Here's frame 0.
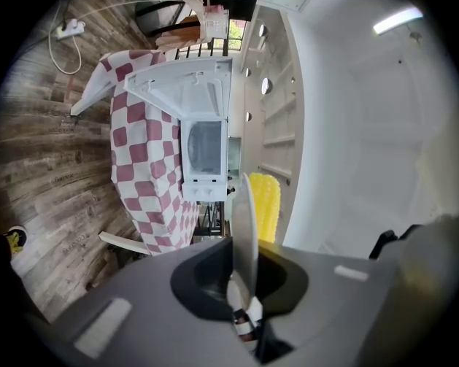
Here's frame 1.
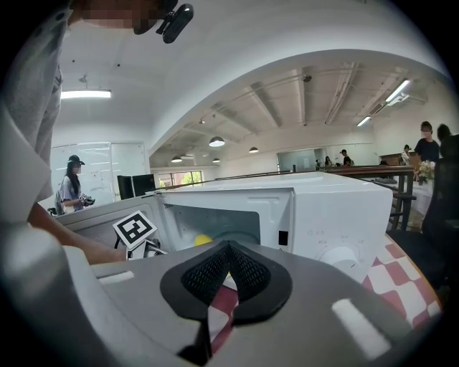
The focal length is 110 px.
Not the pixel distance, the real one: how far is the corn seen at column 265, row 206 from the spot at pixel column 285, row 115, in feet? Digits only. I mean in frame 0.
15.3

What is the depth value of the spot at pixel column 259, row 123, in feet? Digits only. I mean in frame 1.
14.1

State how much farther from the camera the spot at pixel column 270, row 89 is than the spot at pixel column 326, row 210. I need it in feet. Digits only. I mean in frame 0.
1.7

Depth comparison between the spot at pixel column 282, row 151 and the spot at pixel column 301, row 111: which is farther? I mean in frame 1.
spot at pixel column 282, row 151

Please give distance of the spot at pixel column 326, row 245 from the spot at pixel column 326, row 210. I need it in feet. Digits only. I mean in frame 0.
3.6

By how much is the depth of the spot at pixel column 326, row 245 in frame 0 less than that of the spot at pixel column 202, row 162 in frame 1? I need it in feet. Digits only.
10.4

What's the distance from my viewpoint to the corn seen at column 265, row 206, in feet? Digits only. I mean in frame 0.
0.4

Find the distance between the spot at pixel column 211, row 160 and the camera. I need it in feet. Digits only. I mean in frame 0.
1.9

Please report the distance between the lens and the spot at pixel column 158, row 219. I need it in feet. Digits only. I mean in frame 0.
1.4

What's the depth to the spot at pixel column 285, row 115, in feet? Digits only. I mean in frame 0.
11.3

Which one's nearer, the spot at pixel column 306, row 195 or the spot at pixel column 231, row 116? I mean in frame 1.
spot at pixel column 306, row 195

